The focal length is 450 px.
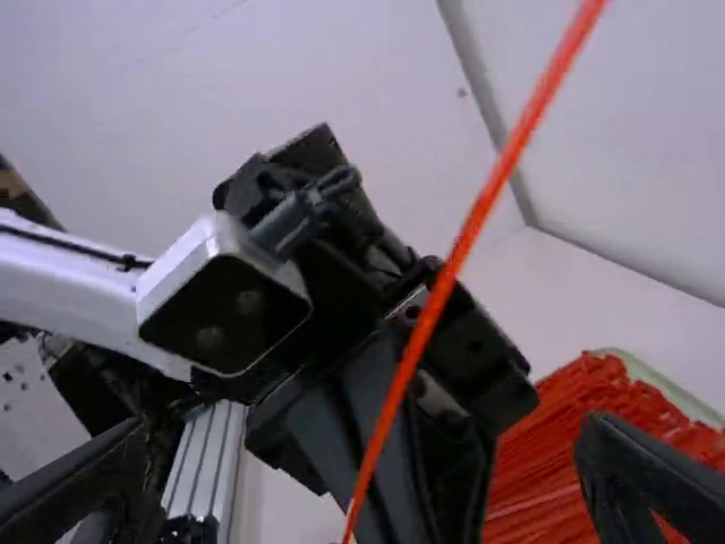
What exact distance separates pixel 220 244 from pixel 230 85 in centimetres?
73.2

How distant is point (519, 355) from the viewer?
0.172 m

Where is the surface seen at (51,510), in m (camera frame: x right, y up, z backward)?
(-0.046, -0.035, -0.065)

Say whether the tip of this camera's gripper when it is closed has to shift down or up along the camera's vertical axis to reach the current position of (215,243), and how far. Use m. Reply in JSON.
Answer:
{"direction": "up", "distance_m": 0.044}

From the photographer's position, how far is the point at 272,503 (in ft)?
1.951

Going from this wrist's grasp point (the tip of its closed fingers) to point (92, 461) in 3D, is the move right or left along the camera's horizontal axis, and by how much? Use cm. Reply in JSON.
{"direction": "left", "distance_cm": 4.7}

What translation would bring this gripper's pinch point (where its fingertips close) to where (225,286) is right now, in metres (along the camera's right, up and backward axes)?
(-0.041, 0.032, -0.034)

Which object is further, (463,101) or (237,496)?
(463,101)

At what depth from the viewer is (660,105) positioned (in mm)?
492

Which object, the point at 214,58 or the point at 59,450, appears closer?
the point at 59,450

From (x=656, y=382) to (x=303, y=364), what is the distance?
461 mm

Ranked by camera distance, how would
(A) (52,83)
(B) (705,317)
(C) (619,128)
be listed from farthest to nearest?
(A) (52,83) → (C) (619,128) → (B) (705,317)

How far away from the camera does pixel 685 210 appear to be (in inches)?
20.80

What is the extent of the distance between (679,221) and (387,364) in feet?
1.873

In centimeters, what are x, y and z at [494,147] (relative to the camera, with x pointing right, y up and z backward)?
(25.6, 25.4, -87.0)

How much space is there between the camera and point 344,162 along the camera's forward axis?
0.714 ft

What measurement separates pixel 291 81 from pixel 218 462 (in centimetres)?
63.8

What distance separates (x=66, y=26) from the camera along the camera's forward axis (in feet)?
2.256

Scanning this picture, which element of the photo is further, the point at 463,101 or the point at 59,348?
the point at 59,348

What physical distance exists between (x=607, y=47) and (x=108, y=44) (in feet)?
2.393

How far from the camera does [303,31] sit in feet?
2.460

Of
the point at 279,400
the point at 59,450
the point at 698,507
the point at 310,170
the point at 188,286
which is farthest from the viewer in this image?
the point at 59,450

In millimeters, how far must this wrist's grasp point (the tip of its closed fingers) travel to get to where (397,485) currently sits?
32

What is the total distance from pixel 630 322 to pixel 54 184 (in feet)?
3.010

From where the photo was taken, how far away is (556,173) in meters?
0.764

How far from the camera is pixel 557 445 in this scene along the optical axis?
1.504 ft

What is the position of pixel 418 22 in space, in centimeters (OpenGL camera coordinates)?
(9.6, 45.0, -77.7)
